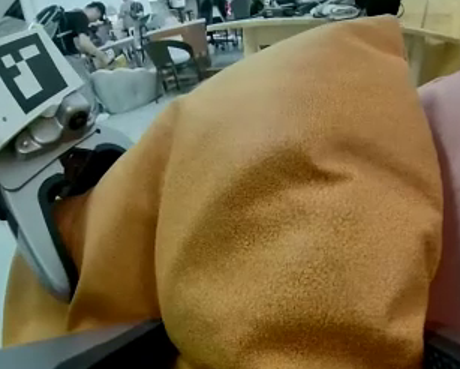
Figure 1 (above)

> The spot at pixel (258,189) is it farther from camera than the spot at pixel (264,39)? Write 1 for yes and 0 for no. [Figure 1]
0
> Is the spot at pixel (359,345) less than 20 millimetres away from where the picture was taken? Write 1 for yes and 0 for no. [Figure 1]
0
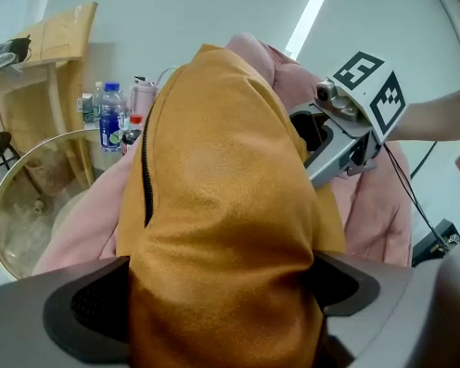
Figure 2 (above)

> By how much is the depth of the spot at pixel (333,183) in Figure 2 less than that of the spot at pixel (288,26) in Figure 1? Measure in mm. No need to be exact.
257
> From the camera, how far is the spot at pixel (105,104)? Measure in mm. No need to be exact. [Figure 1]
2378
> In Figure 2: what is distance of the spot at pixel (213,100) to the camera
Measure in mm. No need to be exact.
100
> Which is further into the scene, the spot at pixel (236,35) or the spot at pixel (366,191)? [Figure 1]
spot at pixel (236,35)
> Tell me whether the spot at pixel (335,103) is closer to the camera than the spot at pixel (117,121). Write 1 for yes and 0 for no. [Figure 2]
1
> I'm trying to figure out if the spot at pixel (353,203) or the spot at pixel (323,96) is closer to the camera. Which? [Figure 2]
spot at pixel (323,96)
